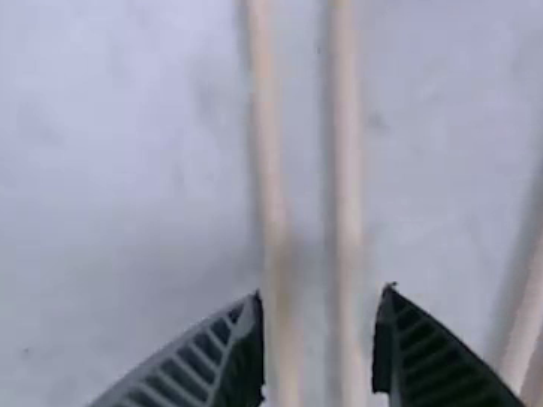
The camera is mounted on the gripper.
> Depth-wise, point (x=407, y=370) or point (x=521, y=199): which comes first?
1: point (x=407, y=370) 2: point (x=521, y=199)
1: point (x=407, y=370)
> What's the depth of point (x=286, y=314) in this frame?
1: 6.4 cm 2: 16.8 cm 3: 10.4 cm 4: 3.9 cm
2: 16.8 cm
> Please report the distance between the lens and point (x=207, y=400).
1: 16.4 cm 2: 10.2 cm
2: 10.2 cm
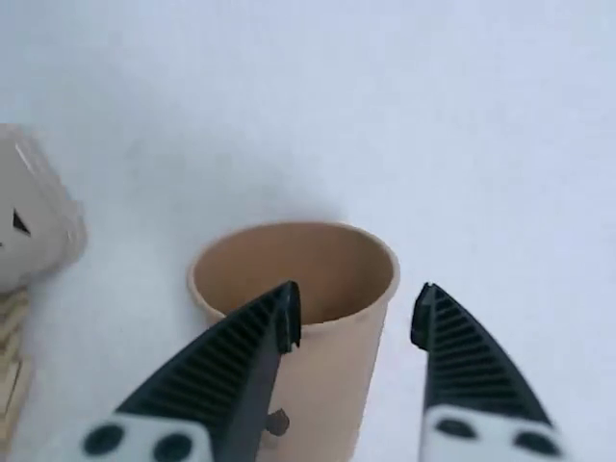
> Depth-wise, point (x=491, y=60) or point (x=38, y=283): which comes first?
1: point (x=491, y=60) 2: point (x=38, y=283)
1: point (x=491, y=60)
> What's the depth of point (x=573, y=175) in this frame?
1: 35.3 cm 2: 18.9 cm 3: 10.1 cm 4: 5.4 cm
2: 18.9 cm
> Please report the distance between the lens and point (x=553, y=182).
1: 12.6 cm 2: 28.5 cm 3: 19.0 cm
3: 19.0 cm
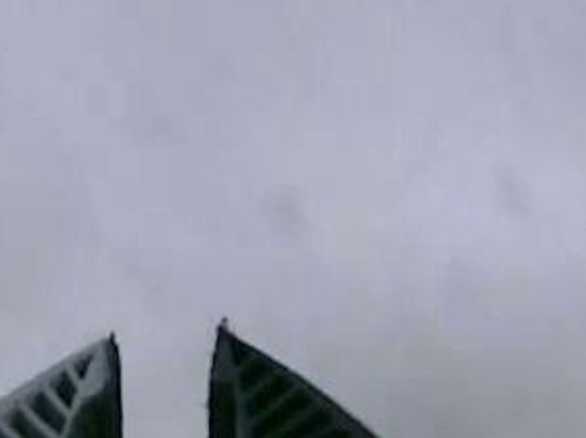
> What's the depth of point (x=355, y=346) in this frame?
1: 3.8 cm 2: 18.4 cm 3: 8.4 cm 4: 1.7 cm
2: 18.4 cm
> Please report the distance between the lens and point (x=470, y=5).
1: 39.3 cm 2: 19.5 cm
2: 19.5 cm
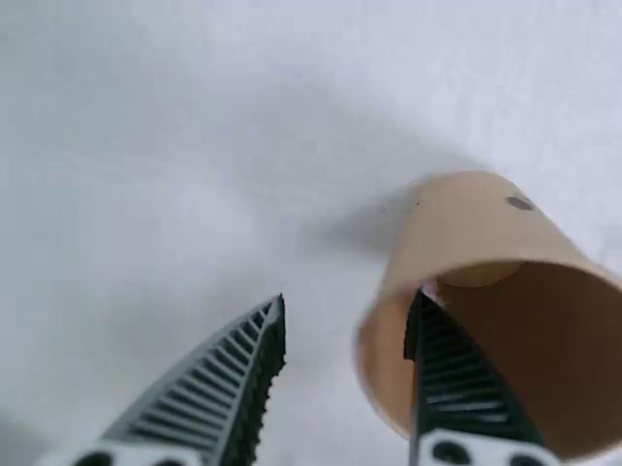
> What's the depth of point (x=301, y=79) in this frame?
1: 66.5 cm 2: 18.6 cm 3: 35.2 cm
2: 18.6 cm
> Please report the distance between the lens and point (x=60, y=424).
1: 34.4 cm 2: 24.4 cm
2: 24.4 cm
